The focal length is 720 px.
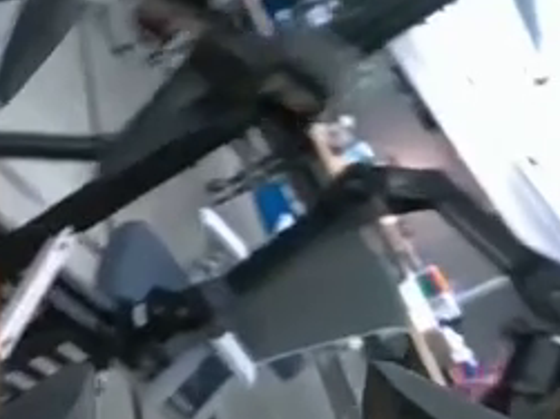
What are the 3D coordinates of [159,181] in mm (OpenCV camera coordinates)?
(-126, -29, 743)

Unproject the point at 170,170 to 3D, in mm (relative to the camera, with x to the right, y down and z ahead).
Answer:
(-114, -40, 737)

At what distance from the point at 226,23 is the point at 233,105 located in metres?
0.036

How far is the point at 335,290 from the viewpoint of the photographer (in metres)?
2.147

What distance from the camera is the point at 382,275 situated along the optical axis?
216.5 centimetres

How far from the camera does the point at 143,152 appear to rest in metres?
0.730

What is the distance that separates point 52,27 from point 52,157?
1.424 ft

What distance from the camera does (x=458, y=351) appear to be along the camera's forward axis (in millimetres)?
3885

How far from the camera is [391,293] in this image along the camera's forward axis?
2.064m

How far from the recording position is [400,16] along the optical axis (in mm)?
706

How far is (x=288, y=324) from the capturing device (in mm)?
2021

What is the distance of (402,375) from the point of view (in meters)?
0.101

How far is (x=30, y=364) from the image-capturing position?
0.888 metres

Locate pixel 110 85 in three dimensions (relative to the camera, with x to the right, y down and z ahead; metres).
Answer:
(-1.091, -0.791, 4.574)
